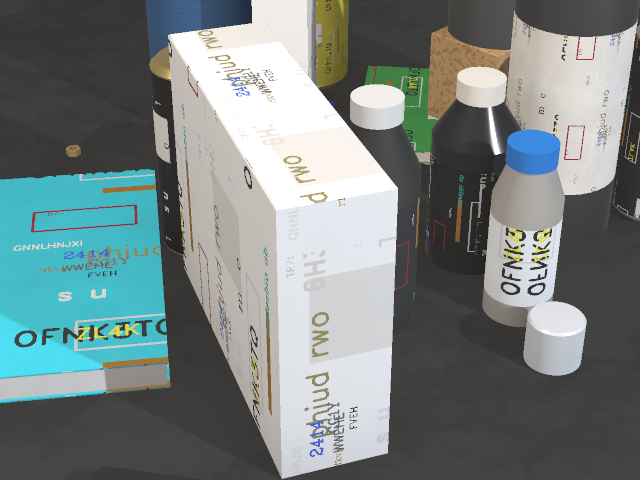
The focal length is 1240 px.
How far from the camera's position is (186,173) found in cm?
73.8

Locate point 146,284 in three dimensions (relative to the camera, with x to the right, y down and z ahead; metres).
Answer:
(-0.106, 0.027, 0.757)

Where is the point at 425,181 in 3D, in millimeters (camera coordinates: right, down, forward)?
(76, -42, 899)

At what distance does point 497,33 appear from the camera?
895 millimetres

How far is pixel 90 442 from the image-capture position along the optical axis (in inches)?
26.13

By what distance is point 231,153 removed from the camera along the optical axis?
615 millimetres

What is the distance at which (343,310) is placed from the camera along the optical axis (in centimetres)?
59.5

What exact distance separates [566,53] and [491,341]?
0.180 metres

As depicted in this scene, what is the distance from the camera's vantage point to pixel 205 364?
0.720 m

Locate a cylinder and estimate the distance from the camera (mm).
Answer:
(554, 338), 696 mm

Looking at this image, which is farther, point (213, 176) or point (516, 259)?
point (516, 259)

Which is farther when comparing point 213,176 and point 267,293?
point 213,176

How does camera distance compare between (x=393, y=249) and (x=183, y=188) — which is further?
(x=183, y=188)

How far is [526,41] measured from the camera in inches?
30.16

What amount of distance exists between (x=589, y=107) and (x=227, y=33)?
23.0cm

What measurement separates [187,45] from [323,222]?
7.40 inches

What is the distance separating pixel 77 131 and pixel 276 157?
412mm

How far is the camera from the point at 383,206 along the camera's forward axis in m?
0.571
